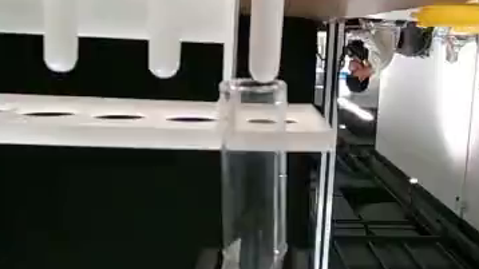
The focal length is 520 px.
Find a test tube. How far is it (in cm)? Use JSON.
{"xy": [252, 107], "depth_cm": 13.5}
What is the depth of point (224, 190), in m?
0.139
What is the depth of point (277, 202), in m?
0.138
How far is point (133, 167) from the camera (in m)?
1.388
